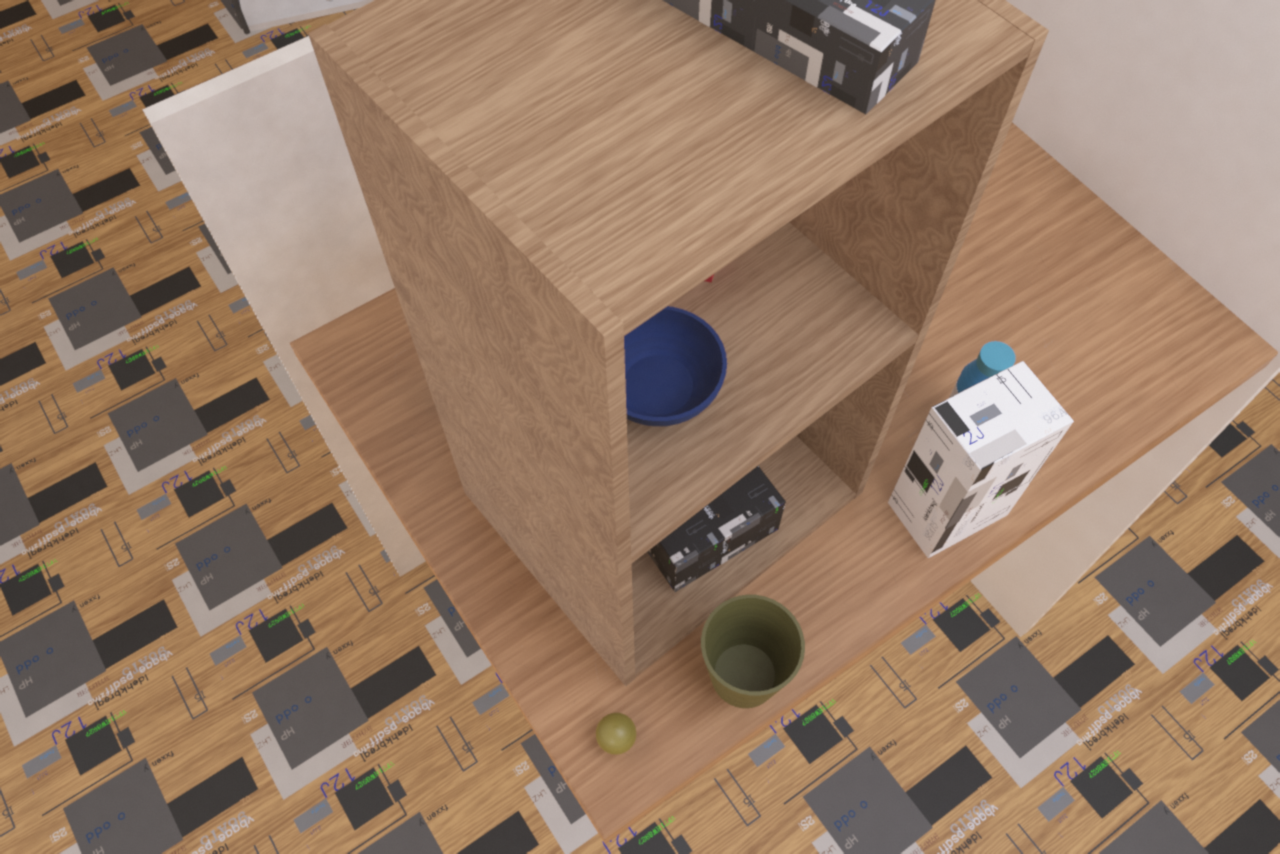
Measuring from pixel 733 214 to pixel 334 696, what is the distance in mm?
1545

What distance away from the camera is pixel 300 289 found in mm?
1229

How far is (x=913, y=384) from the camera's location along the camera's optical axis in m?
1.08

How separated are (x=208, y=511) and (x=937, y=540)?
58.22 inches

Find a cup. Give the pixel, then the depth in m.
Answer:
(751, 649), 0.944 m

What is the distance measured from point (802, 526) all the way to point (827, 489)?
4.6 cm

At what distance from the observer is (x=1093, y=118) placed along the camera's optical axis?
3.746 ft

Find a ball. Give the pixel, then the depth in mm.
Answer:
(616, 733), 881 mm

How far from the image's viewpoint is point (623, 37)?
547 mm

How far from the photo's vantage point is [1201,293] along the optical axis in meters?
1.13

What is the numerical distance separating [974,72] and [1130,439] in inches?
24.67

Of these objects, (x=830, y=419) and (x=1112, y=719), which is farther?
(x=1112, y=719)

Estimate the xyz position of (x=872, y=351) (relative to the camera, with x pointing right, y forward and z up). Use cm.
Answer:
(16.5, 77.0, 5.4)

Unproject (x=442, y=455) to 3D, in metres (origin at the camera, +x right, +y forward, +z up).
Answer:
(-0.190, 1.042, -0.027)

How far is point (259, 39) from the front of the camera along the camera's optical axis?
8.485ft

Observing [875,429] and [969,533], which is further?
[969,533]

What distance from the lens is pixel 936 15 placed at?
0.55 meters

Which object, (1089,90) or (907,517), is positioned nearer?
(907,517)

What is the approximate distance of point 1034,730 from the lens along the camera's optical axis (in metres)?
1.79
